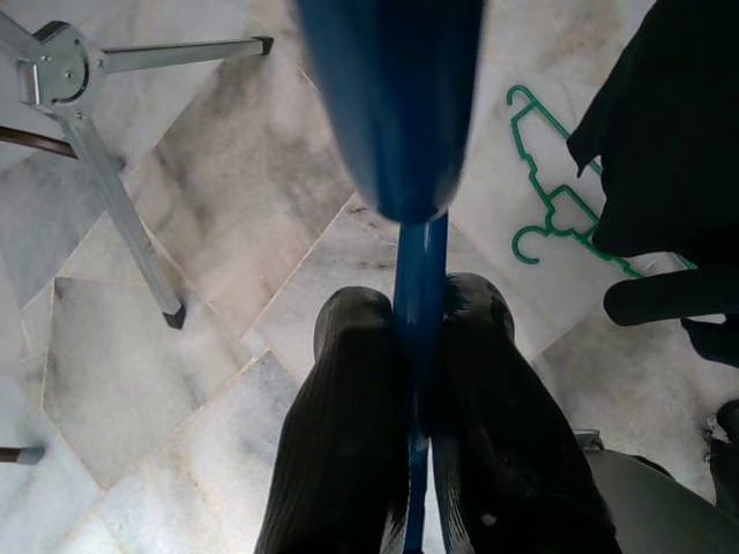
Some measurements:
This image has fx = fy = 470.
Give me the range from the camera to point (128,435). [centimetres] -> Close to 70.3 cm.
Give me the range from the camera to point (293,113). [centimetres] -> Close to 71.3 cm.
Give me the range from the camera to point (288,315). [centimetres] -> Close to 68.1 cm.
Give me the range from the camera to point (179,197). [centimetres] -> Close to 72.7 cm.
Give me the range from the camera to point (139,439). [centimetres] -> Close to 70.0 cm.
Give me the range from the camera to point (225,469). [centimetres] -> Close to 67.3 cm.
